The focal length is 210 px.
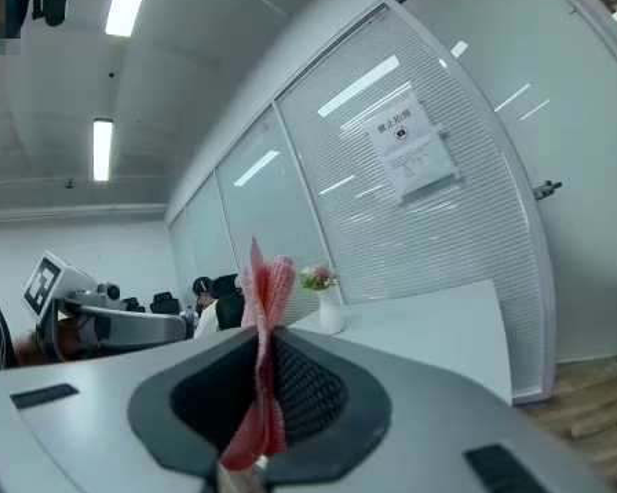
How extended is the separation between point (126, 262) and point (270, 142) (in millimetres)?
3759

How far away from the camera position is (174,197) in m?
3.32

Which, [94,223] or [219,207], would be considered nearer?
[219,207]

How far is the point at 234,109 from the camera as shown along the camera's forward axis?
1.92 m

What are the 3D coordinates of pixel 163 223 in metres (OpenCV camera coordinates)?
(-3.144, -0.457, 3.819)

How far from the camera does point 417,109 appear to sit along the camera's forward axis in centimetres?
98.1

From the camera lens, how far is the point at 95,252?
107.66 inches

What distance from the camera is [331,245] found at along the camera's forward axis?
1.46 m

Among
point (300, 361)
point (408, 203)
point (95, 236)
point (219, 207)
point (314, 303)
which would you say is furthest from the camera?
point (95, 236)

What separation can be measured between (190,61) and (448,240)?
10.568 ft

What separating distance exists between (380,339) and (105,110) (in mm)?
3876

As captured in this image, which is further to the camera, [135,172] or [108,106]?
[135,172]

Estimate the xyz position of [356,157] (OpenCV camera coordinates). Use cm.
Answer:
(31.4, -55.3, 125.6)

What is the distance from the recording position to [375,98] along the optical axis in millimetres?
1103

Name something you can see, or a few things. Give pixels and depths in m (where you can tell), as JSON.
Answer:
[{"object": "glass wall", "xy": [481, 198]}, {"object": "paper sheet", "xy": [412, 143], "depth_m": 1.037}]

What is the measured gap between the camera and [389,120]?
1.08 meters

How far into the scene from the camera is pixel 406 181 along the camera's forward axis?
109.8 cm

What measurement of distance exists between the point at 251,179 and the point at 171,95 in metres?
1.99
